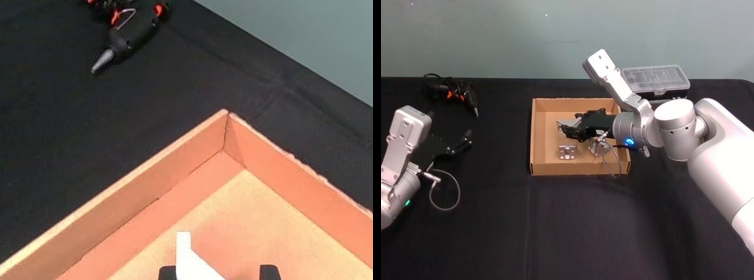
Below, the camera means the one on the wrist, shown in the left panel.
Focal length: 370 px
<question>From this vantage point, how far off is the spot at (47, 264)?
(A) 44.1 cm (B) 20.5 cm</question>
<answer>B</answer>
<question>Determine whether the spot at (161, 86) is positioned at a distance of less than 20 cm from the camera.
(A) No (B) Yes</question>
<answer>A</answer>
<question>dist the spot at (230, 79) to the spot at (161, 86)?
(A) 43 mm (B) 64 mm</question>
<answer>B</answer>
